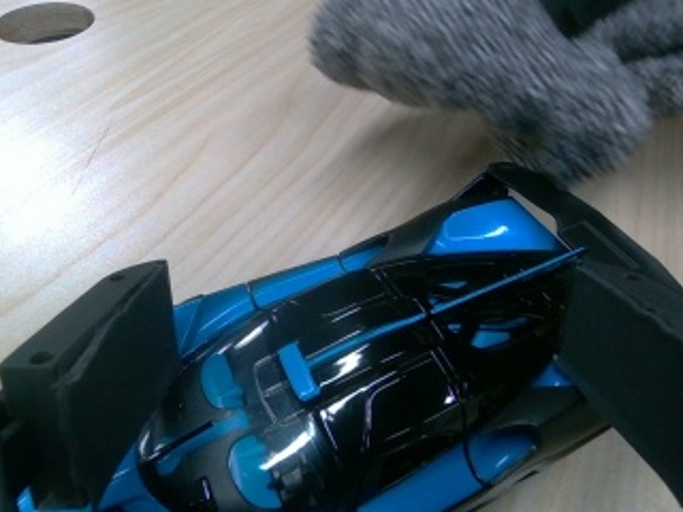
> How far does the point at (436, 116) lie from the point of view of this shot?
The point at (436, 116) sits about 20.5 centimeters away.
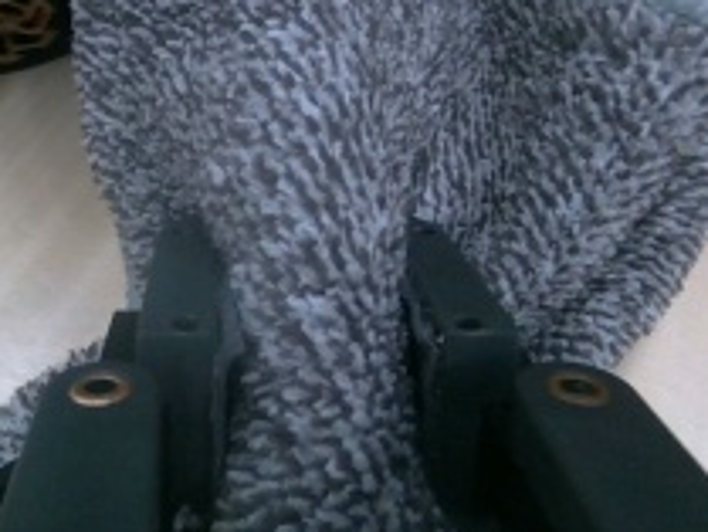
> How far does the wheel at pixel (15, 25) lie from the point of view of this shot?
The wheel at pixel (15, 25) sits about 12.1 centimeters away.
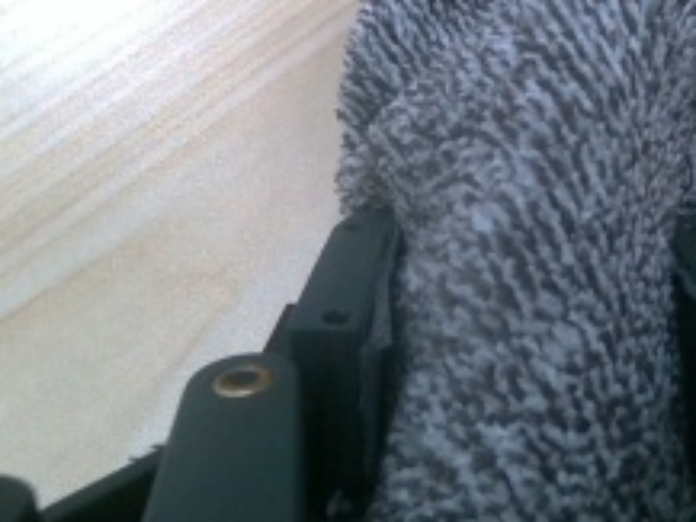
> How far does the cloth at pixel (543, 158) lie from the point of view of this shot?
The cloth at pixel (543, 158) sits about 7.6 centimeters away.
